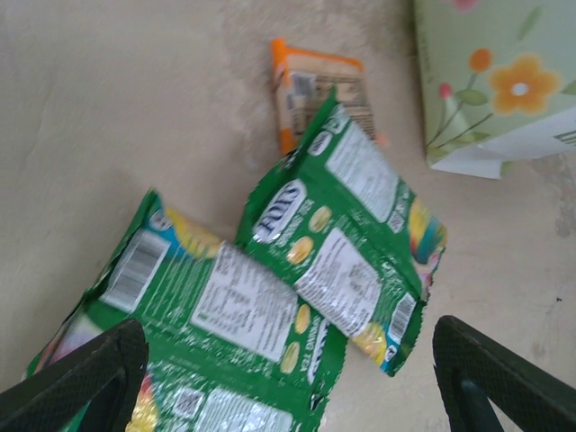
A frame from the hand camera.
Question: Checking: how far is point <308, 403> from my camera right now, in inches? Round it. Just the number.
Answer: 8

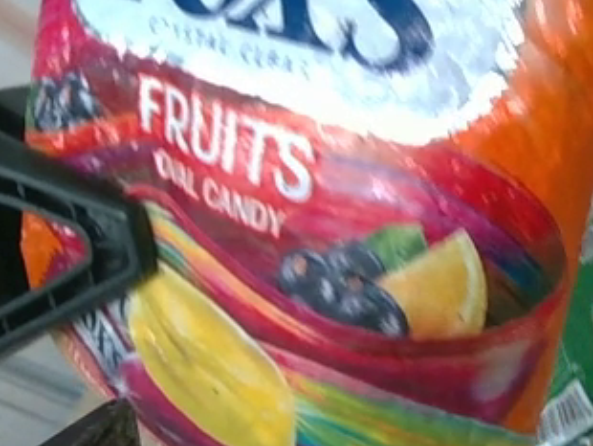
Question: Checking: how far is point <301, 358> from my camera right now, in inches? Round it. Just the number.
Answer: 5

